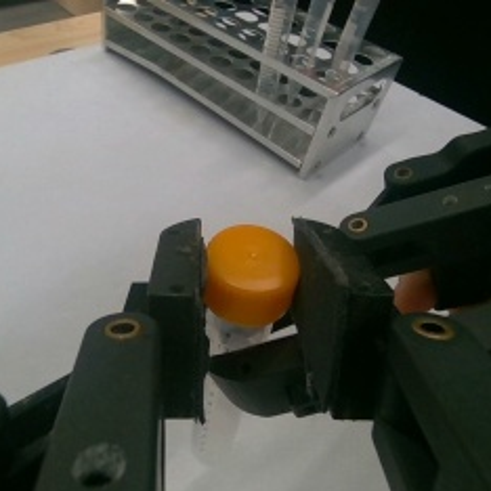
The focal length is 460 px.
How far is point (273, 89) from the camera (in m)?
0.34
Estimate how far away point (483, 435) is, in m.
0.05
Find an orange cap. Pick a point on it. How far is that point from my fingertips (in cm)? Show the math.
Where the fingertips would meet: at (241, 259), depth ≈ 11.2 cm
Orange cap: at (252, 257), depth ≈ 10.2 cm
Ahead = object depth − fingertip depth = 10.2 − 11.2 = -1.0 cm
Right of the fingertips ≈ 0.2 cm
Down from the fingertips ≈ -0.1 cm
Total distance = √(ahead² + right² + down²) = √((-1.0)² + 0.2² + (-0.1)²) = 1.0 cm
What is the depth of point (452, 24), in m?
0.78
